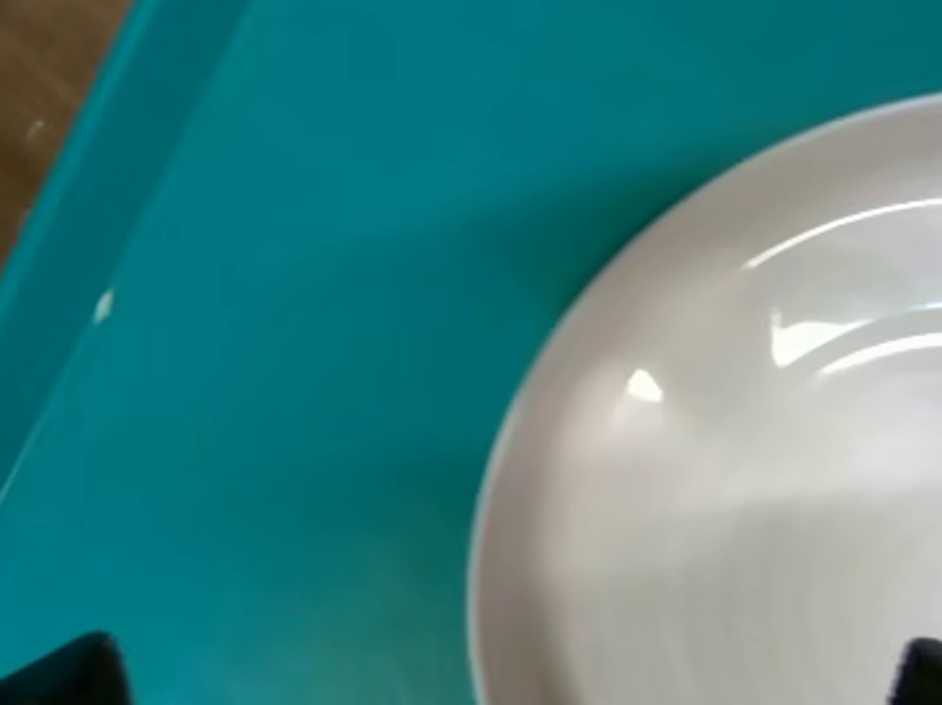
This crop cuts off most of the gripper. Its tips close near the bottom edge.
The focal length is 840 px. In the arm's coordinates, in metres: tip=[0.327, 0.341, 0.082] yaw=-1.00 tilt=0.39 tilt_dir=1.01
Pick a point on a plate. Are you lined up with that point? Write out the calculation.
Plate: pixel (930, 404)
Where the gripper would land: (575, 511)
Error right in the picture ~ 0.067 m
Error up in the picture ~ 0.025 m
Picture right, in the arm's axes = (cos(yaw), sin(yaw)) = (cos(-1.00), sin(-1.00)) = (0.540, -0.841)
Picture up, in the arm's axes = (-sin(yaw), cos(yaw)) = (0.841, 0.540)
Move = error right * picture right + error up * picture up = 0.067 * (0.540, -0.841) + 0.025 * (0.841, 0.540) = (0.057, -0.043) m
Target = tip + move = (0.327, 0.341) + (0.057, -0.043) = (0.384, 0.298) m
Distance to move = sqrt(0.057**2 + (-0.043)**2) = 0.071 m
Lined up (within 0.02 m)? 0.071 >= 0.02, so no
